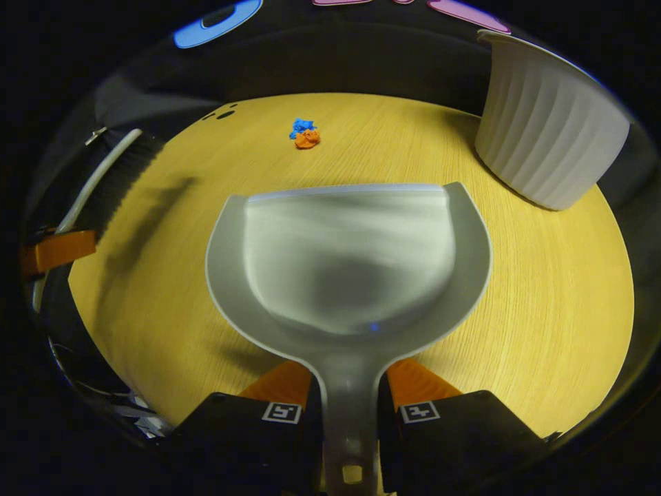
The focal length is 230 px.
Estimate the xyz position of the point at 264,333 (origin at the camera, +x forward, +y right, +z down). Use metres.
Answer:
(0.123, -0.042, 0.060)

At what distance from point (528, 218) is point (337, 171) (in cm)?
22.6

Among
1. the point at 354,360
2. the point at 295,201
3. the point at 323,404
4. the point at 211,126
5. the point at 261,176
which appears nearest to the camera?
the point at 323,404

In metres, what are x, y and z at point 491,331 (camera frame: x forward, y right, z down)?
(0.122, 0.121, 0.072)

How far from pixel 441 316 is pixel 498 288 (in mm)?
74

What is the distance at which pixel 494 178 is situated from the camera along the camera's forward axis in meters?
0.202

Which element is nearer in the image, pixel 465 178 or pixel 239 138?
pixel 465 178

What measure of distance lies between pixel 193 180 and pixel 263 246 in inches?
8.14

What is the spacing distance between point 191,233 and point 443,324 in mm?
253

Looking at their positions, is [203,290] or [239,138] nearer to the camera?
[203,290]

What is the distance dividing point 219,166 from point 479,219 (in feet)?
1.047

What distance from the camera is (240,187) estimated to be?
23.6 cm

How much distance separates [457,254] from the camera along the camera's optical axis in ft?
0.447

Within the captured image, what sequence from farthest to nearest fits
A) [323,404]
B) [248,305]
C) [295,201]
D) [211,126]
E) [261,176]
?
[211,126] → [261,176] → [295,201] → [248,305] → [323,404]

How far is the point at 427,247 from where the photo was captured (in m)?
0.148

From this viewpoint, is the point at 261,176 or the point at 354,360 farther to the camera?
the point at 261,176

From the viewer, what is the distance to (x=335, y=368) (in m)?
0.102

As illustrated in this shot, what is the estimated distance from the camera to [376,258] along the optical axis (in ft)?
0.506

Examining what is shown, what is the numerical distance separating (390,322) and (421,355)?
3.8 cm

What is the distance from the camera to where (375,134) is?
263 millimetres

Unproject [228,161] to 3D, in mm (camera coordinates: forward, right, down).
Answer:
(271, -149, -141)

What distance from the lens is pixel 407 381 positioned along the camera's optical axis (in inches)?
3.39

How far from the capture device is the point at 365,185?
0.169 metres
